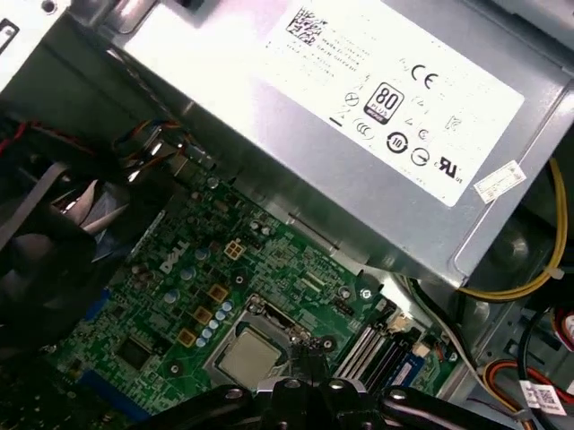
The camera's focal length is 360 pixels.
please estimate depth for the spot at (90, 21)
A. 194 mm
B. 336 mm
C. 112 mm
C
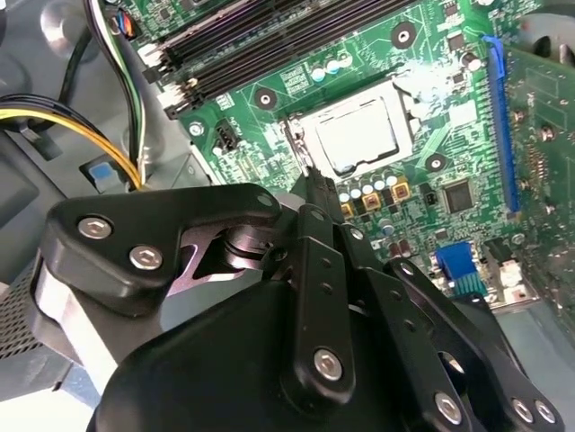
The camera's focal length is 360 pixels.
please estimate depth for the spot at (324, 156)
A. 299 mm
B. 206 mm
B
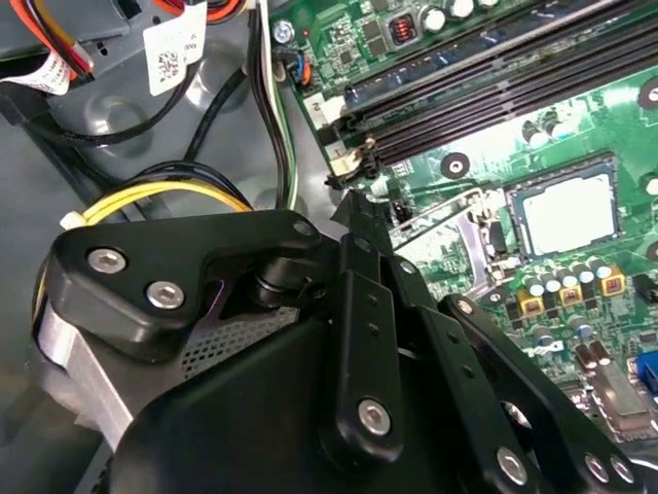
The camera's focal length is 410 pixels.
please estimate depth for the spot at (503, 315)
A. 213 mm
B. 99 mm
A
